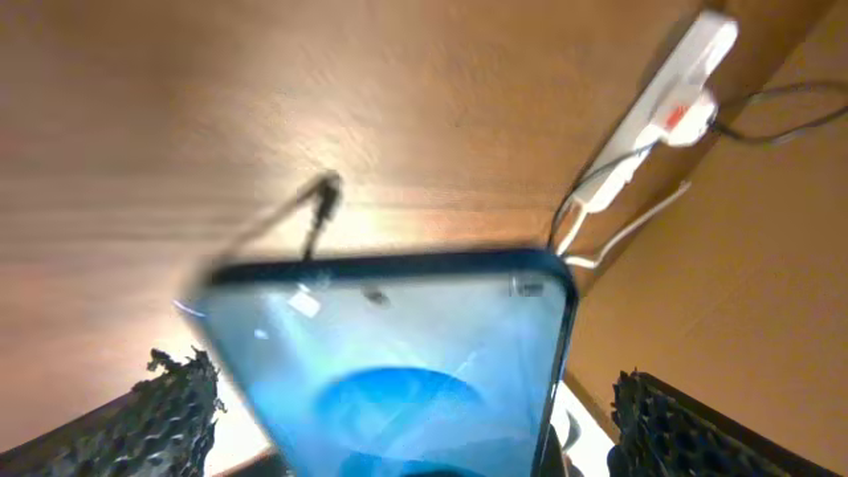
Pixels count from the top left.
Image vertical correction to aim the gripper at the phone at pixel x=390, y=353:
up
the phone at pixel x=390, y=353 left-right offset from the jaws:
left: 0.6 centimetres
